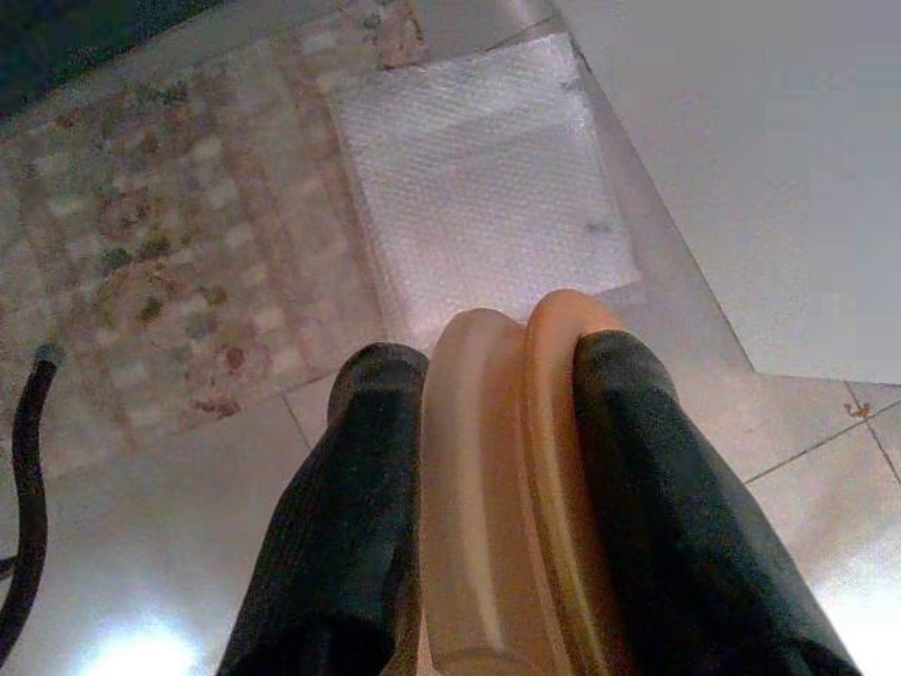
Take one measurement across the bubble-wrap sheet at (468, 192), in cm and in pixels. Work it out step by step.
True span ≈ 28.0 cm
Edges: (367, 223), (602, 152)
Span in the image = √((602 − 367)² + (223 − 152)²) = 245 px
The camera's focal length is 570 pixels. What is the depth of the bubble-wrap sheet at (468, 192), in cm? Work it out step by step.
Depth = focal length × true span ÷ span in the image = 570 × 28.0 ÷ 245 = 65.1 cm
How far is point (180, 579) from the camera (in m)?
0.66
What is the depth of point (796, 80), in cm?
39.0
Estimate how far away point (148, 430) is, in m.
0.66
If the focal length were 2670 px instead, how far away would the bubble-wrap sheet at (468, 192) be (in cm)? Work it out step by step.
Depth = focal length × true span ÷ span in the image = 2670 × 28.0 ÷ 245 = 305.1 cm
